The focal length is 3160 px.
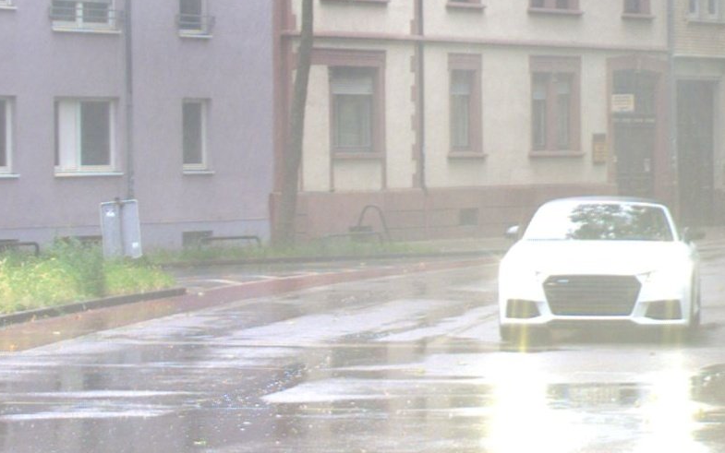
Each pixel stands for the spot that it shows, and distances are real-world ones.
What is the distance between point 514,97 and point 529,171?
176cm

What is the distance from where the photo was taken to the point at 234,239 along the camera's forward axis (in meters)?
57.2

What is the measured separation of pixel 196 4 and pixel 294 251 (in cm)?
645

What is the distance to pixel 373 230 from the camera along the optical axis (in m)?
61.0

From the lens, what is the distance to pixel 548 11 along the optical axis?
7263cm

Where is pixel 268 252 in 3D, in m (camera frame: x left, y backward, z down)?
(1.70, -57.54, 0.47)

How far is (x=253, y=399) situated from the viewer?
63.9m

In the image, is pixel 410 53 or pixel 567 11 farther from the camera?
pixel 567 11

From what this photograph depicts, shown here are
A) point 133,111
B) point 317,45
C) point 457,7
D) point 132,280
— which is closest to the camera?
point 132,280

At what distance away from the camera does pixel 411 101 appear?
6795 centimetres

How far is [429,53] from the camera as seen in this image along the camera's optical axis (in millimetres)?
68486

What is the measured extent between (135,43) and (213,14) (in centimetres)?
265

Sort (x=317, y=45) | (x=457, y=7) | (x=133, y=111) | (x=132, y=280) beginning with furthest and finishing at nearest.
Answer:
(x=457, y=7)
(x=317, y=45)
(x=133, y=111)
(x=132, y=280)

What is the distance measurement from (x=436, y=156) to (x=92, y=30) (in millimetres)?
11593

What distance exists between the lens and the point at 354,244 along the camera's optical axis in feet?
197

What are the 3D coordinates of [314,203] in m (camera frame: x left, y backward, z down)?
(0.91, -59.90, -0.43)

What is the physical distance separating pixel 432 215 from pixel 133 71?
1027cm

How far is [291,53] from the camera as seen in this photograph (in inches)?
2543

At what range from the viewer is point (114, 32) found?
60043mm

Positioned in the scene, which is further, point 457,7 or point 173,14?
point 457,7

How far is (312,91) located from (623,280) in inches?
1438

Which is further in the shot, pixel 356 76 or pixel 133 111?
pixel 356 76

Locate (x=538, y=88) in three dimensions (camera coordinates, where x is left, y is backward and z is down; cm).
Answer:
(-403, -7232, -315)
